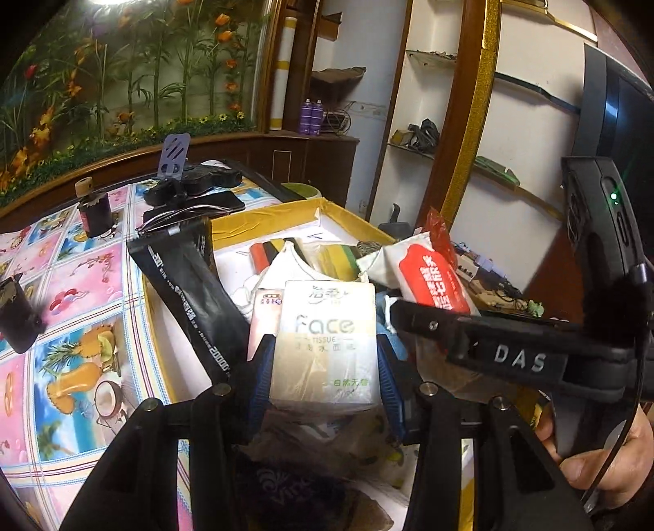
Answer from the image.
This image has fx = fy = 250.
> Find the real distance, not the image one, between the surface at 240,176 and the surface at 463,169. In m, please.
1.01 m
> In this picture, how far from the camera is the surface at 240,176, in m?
0.46 m
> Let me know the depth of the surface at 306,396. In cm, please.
10 cm
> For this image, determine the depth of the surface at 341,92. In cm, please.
139 cm
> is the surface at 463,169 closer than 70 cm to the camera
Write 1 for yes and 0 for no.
0
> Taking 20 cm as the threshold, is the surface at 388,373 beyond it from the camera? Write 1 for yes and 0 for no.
0
